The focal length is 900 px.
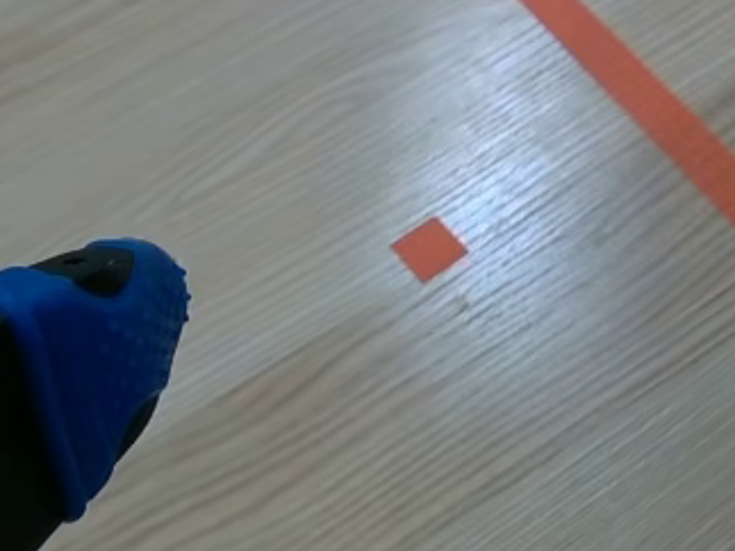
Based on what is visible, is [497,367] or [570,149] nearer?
[497,367]

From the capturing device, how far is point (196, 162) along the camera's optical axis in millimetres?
349

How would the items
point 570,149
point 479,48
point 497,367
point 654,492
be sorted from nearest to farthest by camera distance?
point 654,492 < point 497,367 < point 570,149 < point 479,48

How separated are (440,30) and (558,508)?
0.626 ft

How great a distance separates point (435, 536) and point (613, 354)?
0.081m

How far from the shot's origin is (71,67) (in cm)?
38.0

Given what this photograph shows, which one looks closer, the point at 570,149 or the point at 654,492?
the point at 654,492

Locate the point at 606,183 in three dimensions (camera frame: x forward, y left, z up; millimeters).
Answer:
(315, -86, 33)

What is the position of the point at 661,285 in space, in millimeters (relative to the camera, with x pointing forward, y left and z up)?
(295, -99, -4)

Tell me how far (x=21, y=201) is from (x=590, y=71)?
0.223 meters

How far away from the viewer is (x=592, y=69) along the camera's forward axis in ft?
1.099

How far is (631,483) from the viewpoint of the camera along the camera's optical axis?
272mm

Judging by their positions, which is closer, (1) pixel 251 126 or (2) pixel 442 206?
(2) pixel 442 206

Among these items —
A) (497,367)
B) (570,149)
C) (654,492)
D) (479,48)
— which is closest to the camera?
(654,492)

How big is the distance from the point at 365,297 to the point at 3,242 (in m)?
0.141

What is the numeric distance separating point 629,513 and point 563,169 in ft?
0.403

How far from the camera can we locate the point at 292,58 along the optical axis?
36.2 centimetres

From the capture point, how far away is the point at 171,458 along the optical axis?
11.95 inches

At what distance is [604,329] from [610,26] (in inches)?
5.00

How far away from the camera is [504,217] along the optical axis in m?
0.317

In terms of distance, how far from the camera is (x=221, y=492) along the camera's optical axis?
296mm

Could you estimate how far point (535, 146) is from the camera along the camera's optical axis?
1.068 ft

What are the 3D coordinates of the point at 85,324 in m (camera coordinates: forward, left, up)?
(0.094, 0.028, -0.005)
